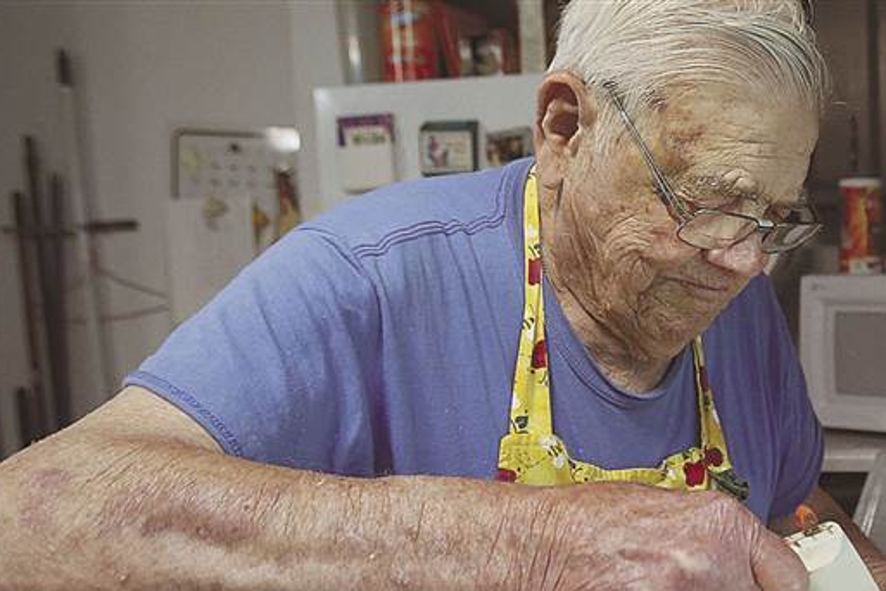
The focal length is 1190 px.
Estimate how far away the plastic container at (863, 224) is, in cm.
255.3
